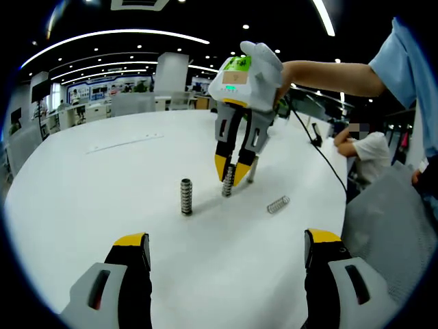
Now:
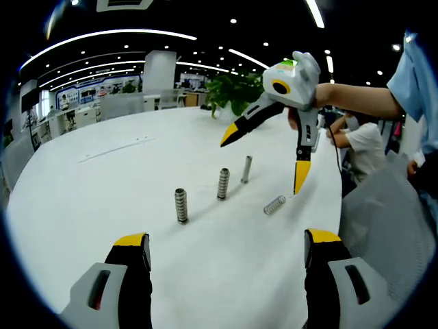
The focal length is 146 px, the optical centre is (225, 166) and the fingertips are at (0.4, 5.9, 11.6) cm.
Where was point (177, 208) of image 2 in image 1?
[182, 198]
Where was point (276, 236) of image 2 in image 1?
[279, 235]
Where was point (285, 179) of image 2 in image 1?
[289, 180]
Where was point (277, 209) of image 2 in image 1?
[280, 209]
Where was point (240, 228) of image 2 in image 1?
[243, 225]
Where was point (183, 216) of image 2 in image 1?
[188, 208]
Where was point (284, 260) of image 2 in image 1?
[285, 260]
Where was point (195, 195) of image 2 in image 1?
[200, 191]
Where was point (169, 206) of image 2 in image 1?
[173, 200]
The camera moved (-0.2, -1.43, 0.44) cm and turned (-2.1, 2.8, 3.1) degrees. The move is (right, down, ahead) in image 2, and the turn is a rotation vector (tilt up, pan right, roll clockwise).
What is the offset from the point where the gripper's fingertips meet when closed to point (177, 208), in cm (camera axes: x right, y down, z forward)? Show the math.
Same point in image 1: (182, 198)
Lens distortion: small
Corrected for the turn = (182, 198) rotated by (2.1, -2.8, -3.1) degrees = (176, 195)
Shift in y = 195 - 208 = -13 px
Pixels from centre = 195 - 166 = 29 px
Depth = (focal length × move down - pixels from centre × move ahead) / shift = (146 × (-1.43) - 29 × 0.44) / (-13) = (-208.78 - 12.76) / (-13) = -221.54 / (-13) = 17.0 cm
Right of the camera ≈ -6.0 cm
Down from the camera ≈ 5.2 cm
From the fingertips = (right, down, depth) - fingertips = (-6.0, 5.2, 17.0) - (0.4, 5.9, 11.6) = (-6.4, -0.7, 5.4) cm
Between the fingers? no
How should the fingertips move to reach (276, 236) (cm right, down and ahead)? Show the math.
Same point in image 1: (279, 235)
Lens distortion: too large to triangulate
Depth ≈ 19.1 cm
Right of the camera ≈ 7.8 cm
Down from the camera ≈ 10.4 cm
From the fingertips = (right, down, depth) - fingertips = (7.8, 10.4, 19.1) - (0.4, 5.9, 11.6) = (7.4, 4.5, 7.5) cm
Between the fingers? no
